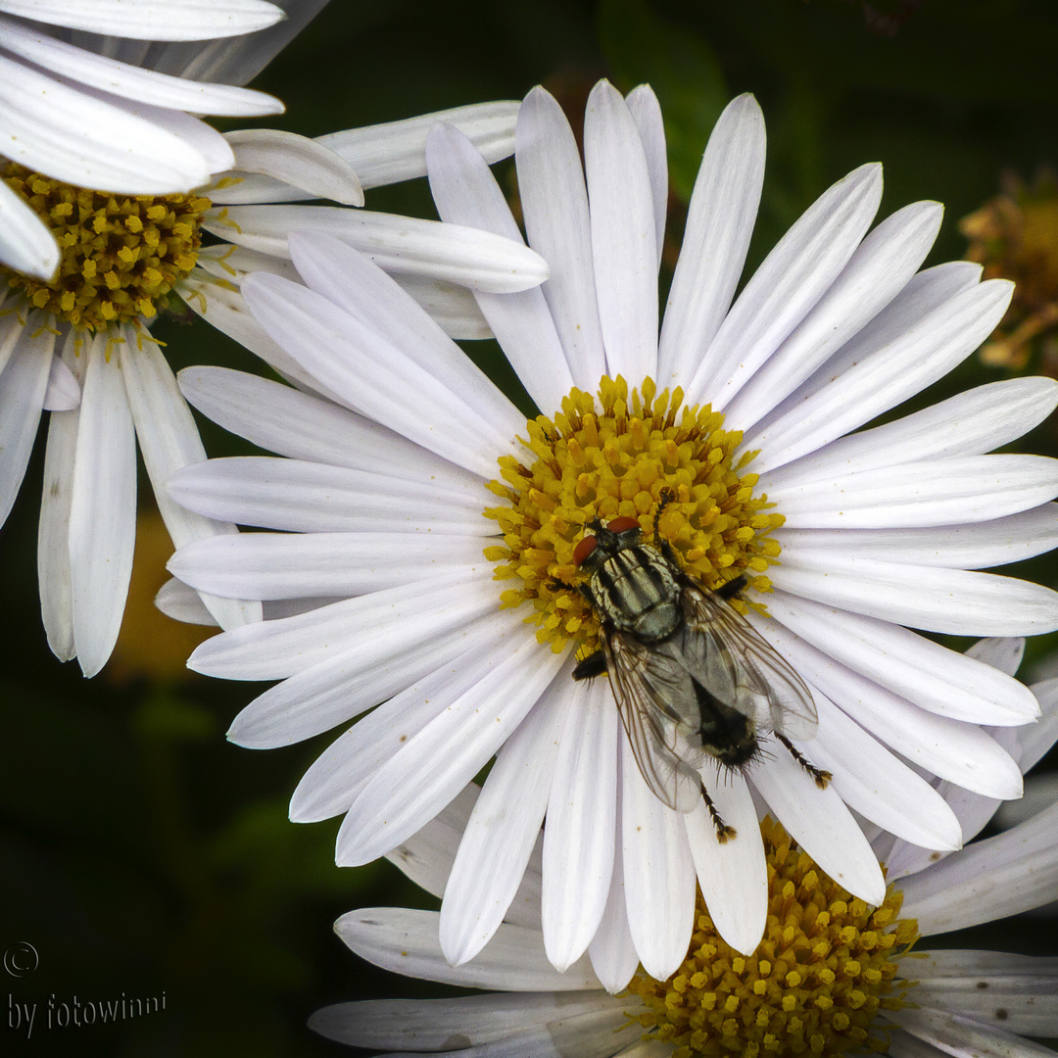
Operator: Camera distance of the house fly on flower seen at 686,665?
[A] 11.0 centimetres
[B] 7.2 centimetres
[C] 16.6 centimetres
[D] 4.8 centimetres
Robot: B
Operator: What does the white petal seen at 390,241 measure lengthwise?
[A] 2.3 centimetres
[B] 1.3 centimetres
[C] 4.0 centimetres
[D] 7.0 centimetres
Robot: B
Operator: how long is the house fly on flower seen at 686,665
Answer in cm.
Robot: 1.3 centimetres.
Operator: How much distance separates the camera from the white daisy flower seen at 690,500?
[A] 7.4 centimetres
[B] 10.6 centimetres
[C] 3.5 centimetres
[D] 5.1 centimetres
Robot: A
